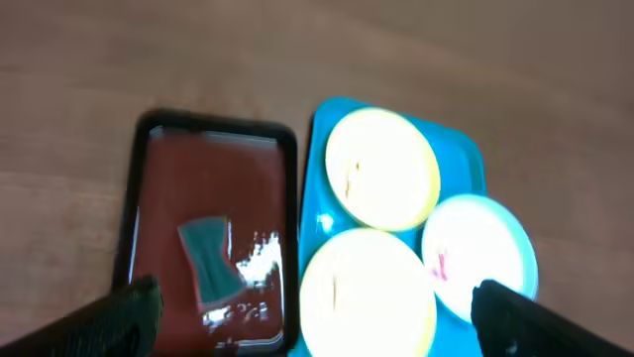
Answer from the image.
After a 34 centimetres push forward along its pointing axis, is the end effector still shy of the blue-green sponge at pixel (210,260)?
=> no
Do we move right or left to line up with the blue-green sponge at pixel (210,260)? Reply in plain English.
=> Left, I think.
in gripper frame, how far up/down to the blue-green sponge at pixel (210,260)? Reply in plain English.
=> Move 17.2 centimetres down.
